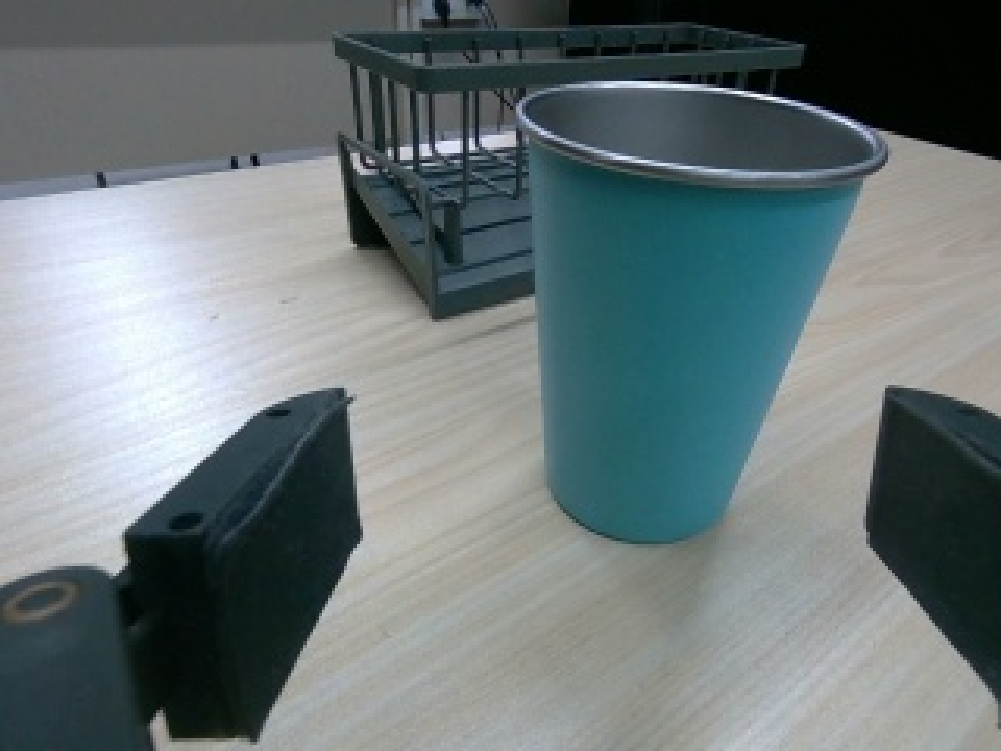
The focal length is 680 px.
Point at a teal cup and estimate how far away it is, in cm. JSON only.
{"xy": [696, 179], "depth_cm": 12.4}
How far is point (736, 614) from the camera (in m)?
0.18
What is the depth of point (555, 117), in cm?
17.9
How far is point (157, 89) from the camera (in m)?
1.41
